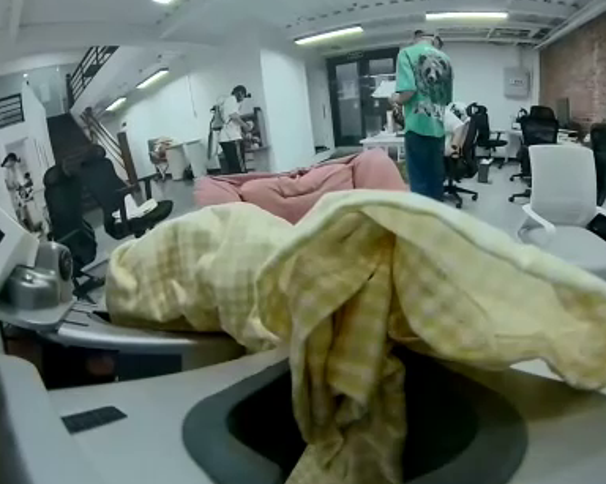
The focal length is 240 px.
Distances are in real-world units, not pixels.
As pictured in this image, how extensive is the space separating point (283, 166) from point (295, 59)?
2248mm

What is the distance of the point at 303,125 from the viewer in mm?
4700

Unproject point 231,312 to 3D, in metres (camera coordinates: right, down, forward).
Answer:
(-0.038, 0.037, 0.126)

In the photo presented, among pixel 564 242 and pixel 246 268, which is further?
pixel 564 242

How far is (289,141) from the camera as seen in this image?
436.3 cm

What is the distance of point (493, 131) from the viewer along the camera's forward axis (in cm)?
337.7

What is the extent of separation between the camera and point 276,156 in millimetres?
4118

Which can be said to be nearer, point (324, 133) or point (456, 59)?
point (456, 59)

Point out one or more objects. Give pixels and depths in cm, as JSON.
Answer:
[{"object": "green shirt", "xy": [422, 93], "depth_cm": 121.6}]

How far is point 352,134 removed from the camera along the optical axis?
5.278m

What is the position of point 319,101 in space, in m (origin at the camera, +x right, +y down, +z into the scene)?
(0.279, -3.235, 5.017)

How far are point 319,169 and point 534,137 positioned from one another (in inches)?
121.22

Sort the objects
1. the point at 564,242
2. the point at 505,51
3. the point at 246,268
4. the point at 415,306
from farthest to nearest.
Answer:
1. the point at 505,51
2. the point at 564,242
3. the point at 246,268
4. the point at 415,306

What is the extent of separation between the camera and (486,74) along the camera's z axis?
3056 millimetres

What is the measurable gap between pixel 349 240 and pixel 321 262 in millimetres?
13

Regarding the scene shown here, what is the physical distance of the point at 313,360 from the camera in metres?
0.081

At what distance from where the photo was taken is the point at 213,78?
12.821 ft

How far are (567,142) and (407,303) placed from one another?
11.868 ft
